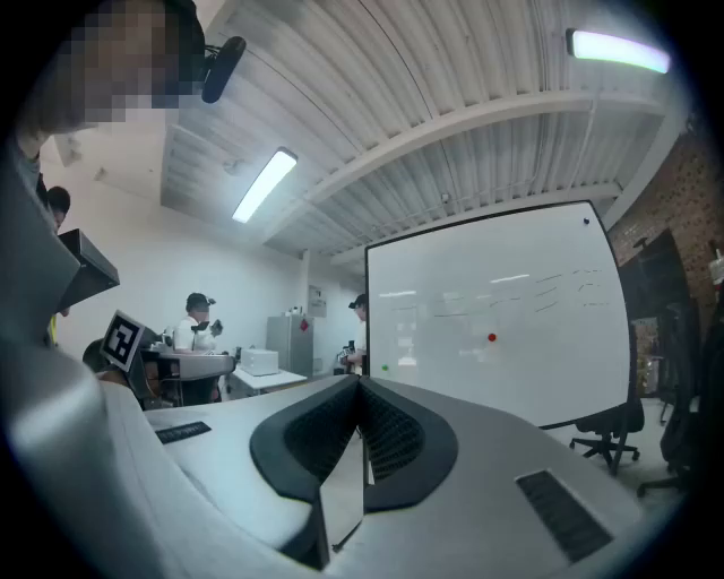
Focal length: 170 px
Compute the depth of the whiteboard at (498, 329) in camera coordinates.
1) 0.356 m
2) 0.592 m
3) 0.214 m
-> 2) 0.592 m
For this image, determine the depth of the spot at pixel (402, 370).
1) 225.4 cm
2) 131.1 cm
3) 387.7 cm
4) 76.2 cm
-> 4) 76.2 cm
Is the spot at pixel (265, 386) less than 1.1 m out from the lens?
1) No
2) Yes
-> 1) No
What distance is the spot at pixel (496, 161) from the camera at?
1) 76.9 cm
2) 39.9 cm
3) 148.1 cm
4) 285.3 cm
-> 3) 148.1 cm
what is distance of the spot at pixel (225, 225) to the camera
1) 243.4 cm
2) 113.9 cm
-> 1) 243.4 cm
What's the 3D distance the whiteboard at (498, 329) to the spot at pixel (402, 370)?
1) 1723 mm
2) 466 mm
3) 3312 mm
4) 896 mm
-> 2) 466 mm
